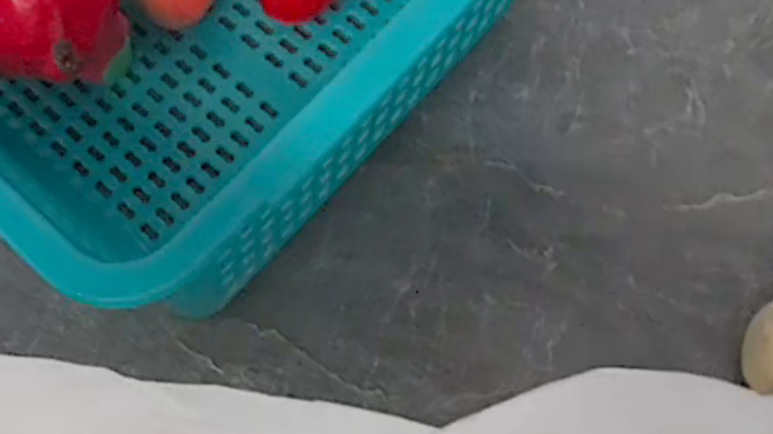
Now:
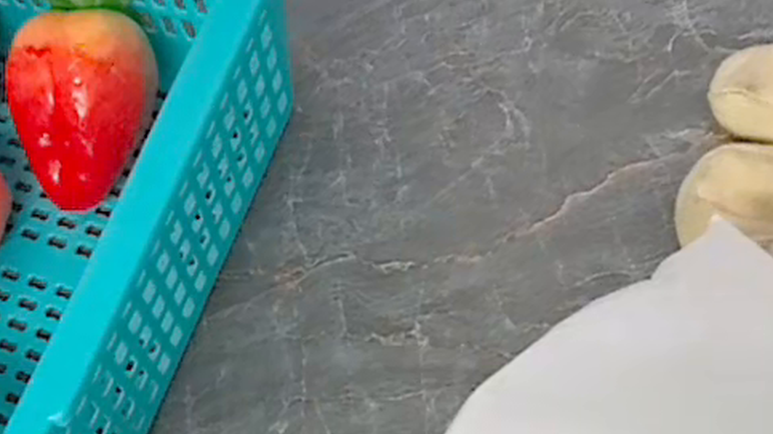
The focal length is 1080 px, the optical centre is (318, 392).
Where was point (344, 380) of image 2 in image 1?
[472, 269]
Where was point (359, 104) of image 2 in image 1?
[562, 35]
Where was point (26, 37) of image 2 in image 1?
out of view
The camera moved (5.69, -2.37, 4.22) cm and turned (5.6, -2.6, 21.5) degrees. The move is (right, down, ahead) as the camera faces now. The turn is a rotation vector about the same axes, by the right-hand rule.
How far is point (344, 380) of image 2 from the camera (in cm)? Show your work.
Match in image 1: (472, 269)
Lens distortion: small, but non-square pixels can throw off triangulation
Depth by eye ~ 38.6 cm
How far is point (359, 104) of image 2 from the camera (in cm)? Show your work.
Match in image 1: (562, 35)
Lens distortion: small, but non-square pixels can throw off triangulation
Depth by eye ~ 42.5 cm
